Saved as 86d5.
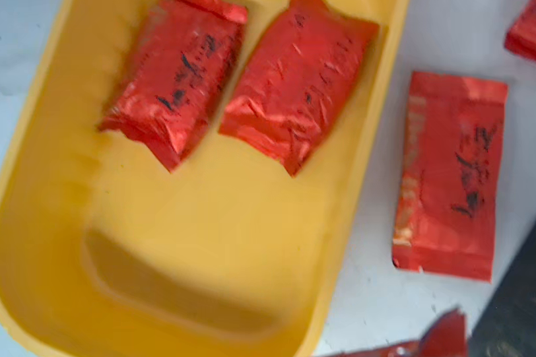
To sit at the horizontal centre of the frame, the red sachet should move left.
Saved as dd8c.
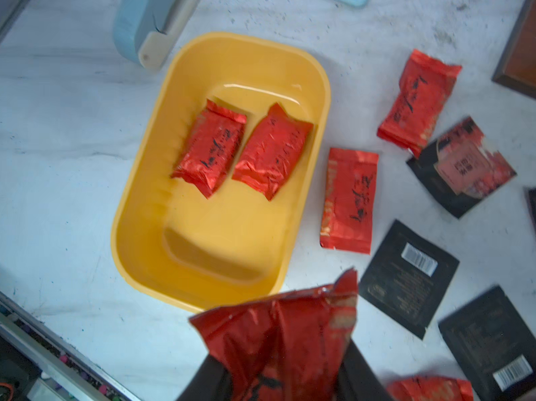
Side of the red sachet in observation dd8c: right.
